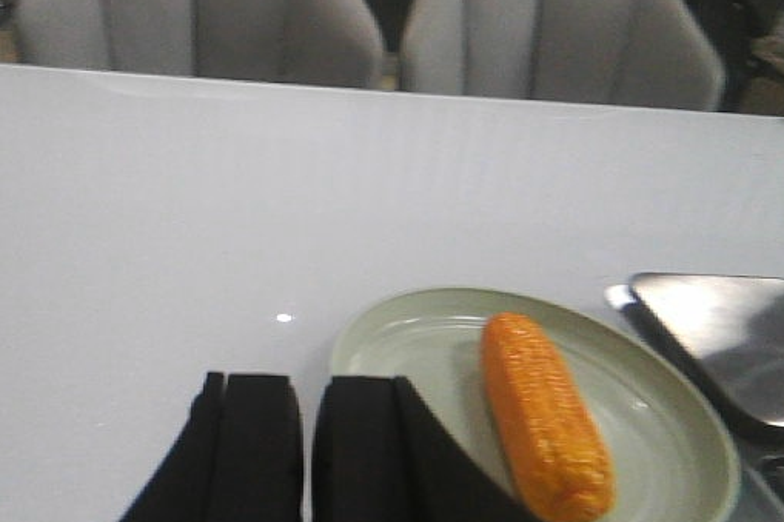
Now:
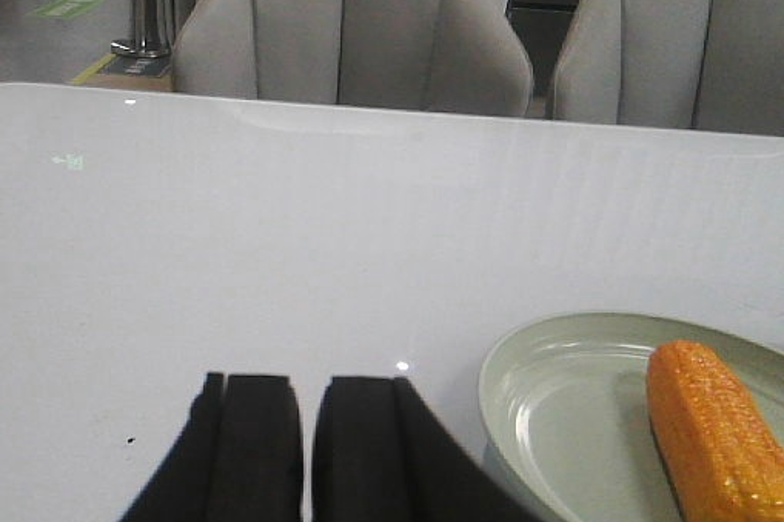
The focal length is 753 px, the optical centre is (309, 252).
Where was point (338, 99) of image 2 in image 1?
[194, 64]
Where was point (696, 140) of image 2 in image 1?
[529, 108]
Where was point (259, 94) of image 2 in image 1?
[111, 60]
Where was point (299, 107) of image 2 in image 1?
[153, 78]
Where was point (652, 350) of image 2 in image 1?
[483, 322]
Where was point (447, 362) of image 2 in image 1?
[303, 343]
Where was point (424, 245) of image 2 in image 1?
[281, 224]
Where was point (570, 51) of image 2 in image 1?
[417, 18]
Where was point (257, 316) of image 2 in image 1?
[117, 308]
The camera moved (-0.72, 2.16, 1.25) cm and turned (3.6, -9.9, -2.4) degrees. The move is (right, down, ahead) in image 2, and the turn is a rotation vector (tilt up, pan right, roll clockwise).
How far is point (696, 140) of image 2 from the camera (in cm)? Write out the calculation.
Match in image 1: (529, 108)
Lens distortion: small
Corrected for the turn = (529, 108) rotated by (-3.6, 9.9, 2.4) degrees = (682, 161)
Parallax in y = 161 − 140 = 21 px
Pixels from centre = 161 − 252 = -91 px
Depth = (focal length × move down − pixels from centre × move ahead) / parallax = (753 × 2.16 − (-91) × 1.25) / 21 = (1626.48 − (-113.75)) / 21 = 1740.23 / 21 = 82.9 cm
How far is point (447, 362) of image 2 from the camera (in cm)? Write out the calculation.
Match in image 1: (303, 343)
Lens distortion: small
Corrected for the turn = (303, 343) rotated by (-3.6, 9.9, 2.4) degrees = (430, 396)
Parallax in y = 396 − 362 = 34 px
Pixels from centre = 396 − 252 = 144 px
Depth = (focal length × move down − pixels from centre × move ahead) / parallax = (753 × 2.16 − 144 × 1.25) / 34 = (1626.48 − 180) / 34 = 1446.48 / 34 = 42.5 cm
